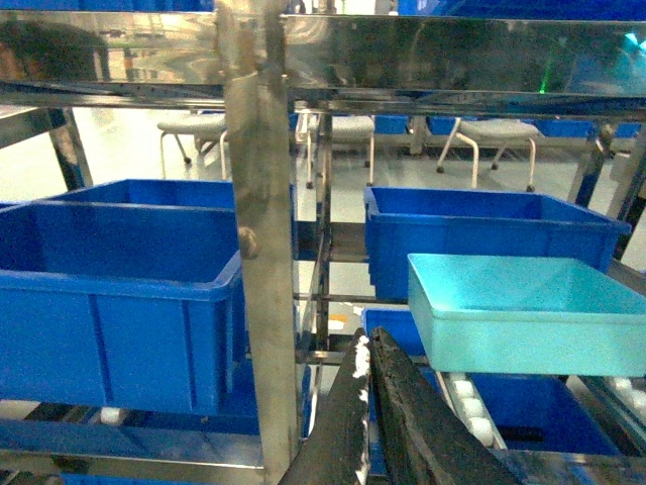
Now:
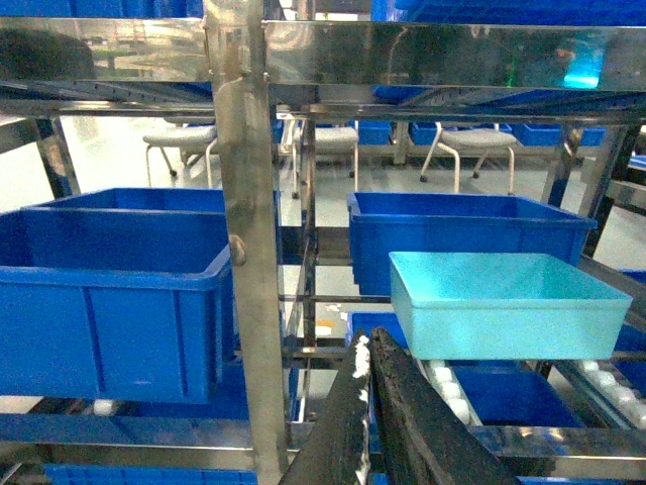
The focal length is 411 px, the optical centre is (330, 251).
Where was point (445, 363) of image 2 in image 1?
[466, 376]
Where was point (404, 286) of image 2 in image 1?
[423, 291]
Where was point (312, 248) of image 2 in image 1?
[326, 243]
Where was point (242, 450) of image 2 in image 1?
[253, 468]
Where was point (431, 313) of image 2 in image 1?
[452, 324]
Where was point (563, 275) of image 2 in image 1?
[593, 282]
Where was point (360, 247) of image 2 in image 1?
[377, 245]
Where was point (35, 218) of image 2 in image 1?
[45, 213]
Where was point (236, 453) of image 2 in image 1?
[247, 471]
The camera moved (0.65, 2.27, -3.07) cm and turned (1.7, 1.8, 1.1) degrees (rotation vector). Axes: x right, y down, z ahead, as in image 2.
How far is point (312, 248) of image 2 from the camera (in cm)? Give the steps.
Match in image 1: (326, 243)
Lens distortion: small
With the camera's turn undone = (326, 243) rotated by (-1.7, -1.8, -1.1) degrees = (313, 255)
Parallax in y = 255 - 248 = 7 px, too small to triangulate
Estimated depth ≈ 111.4 cm
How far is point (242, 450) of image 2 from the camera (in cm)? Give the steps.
Match in image 1: (253, 468)
Lens distortion: small
With the camera's turn undone = (253, 468) rotated by (-1.7, -1.8, -1.1) degrees = (243, 487)
Parallax in y = 487 - 450 = 37 px
Pixels from centre = 487 - 251 = 236 px
Depth = (focal length * move down - pixels from centre * move ahead) / parallax = (411 * 2.27 - 236 * (-3.07)) / 37 = (932.97 - (-724.52)) / 37 = 1657.49 / 37 = 44.8 cm
